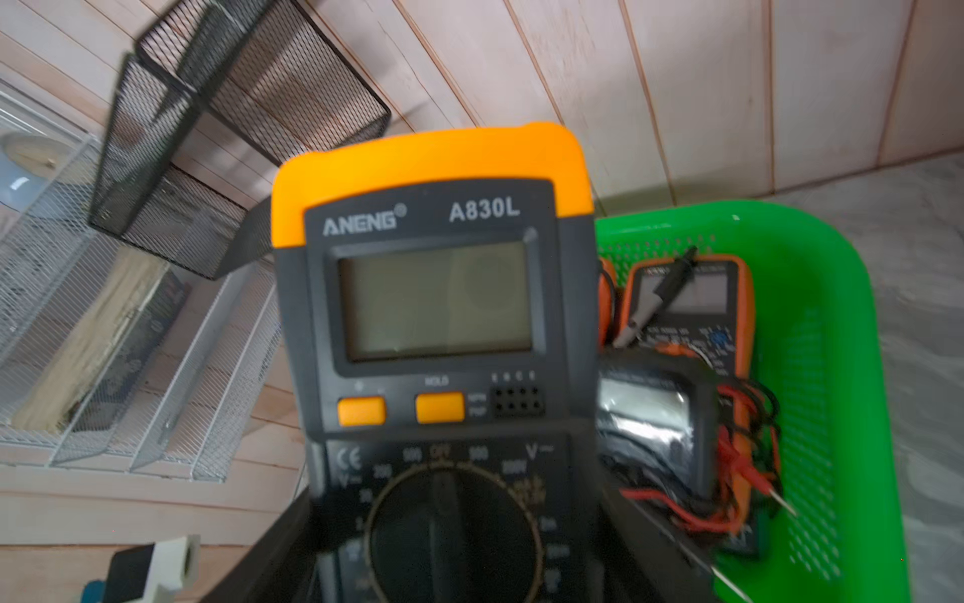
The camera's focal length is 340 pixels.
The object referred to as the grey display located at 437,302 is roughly 38 mm long.
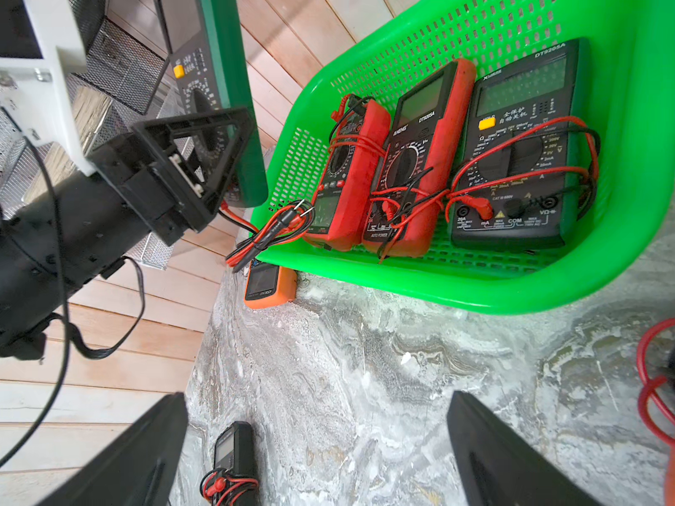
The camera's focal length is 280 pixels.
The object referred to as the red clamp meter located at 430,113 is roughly 189 mm long.
